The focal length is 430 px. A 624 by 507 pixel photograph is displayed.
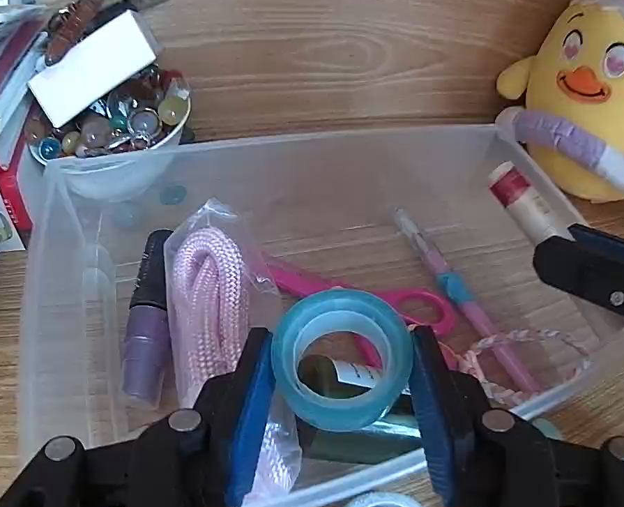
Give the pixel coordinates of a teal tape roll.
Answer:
(341, 358)

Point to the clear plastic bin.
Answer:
(274, 148)

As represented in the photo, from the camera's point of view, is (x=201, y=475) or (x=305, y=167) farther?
(x=305, y=167)

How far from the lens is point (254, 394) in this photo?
9.3cm

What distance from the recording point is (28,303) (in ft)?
0.411

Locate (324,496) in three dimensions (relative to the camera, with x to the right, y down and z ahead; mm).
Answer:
(2, 67, 104)

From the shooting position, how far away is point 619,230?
12.17 inches

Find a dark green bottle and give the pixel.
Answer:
(364,434)

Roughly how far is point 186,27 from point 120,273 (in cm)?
17.4

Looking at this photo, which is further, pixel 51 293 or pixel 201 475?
pixel 51 293

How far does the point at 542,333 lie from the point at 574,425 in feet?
0.194

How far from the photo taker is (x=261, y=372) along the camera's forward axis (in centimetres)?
10.2

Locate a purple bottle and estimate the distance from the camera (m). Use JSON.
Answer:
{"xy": [148, 333], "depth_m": 0.181}

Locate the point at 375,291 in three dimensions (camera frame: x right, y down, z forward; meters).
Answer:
(0.036, 0.022, 0.242)

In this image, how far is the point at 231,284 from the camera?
6.19 inches

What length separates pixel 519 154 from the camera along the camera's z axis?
0.747ft

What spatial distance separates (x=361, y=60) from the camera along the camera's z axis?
32.1 cm

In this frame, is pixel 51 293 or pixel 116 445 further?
pixel 51 293

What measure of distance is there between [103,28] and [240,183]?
11.7 cm

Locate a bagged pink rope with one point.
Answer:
[208, 312]

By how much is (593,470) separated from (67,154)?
0.892 ft

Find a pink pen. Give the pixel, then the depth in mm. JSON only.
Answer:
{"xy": [455, 298], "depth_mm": 232}

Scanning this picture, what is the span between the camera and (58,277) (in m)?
0.158
